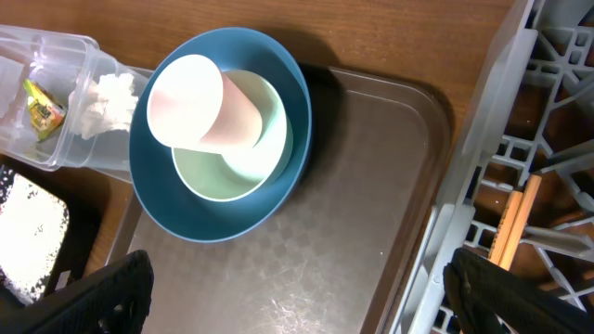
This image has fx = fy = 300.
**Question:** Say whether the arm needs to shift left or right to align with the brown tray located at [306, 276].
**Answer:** right

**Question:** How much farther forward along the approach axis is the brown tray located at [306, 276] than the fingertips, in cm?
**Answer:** 13.5 cm

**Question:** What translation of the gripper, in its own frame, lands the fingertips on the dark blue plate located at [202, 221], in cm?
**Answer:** left: 9.1 cm, down: 10.0 cm, forward: 17.3 cm

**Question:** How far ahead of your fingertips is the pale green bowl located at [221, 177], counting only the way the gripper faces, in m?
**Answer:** 0.196 m

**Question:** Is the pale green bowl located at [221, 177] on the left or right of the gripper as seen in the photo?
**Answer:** left

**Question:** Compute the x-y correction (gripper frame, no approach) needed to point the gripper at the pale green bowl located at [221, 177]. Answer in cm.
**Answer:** left: 7.4 cm, down: 6.5 cm

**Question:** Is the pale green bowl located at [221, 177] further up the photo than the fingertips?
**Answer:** yes

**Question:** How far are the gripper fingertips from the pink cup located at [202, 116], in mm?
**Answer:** 167 mm

